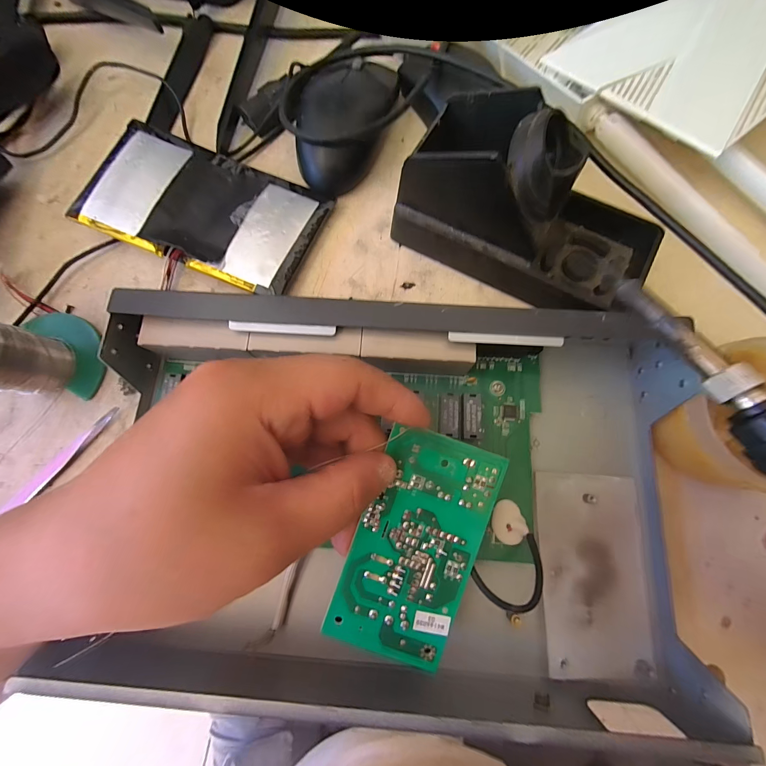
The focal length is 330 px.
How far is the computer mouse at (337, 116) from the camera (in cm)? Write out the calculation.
Edges: (367, 60), (315, 194)
Actual size ≈ 9.8 cm
Size in the image = √((367 - 315)² + (194 - 60)²) = 144 px
Distance = focal length · actual size / size in the image = 330 · 9.8 / 144 = 22.5 cm
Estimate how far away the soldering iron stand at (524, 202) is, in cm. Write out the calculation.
Edges: (414, 150), (653, 262)
Actual size ≈ 14.7 cm
Size in the image = √((653 - 414)² + (262 - 150)²) = 264 px
Distance = focal length · actual size / size in the image = 330 · 14.7 / 264 = 18.4 cm
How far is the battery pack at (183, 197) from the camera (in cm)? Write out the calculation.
Edges: (98, 168), (307, 252)
Actual size ≈ 14.7 cm
Size in the image = √((307 - 98)² + (252 - 168)²) = 225 px
Distance = focal length · actual size / size in the image = 330 · 14.7 / 225 = 21.6 cm
